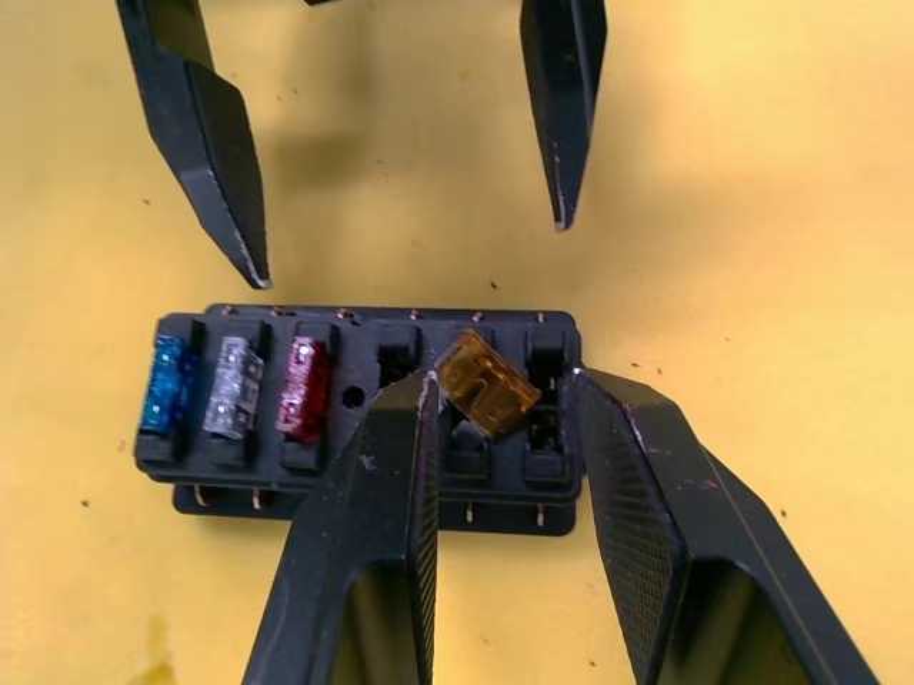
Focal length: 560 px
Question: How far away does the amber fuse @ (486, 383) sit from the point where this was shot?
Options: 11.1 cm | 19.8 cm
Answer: 11.1 cm

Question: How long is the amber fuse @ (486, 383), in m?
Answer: 0.020 m

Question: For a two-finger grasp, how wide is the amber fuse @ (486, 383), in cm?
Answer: 1.4 cm

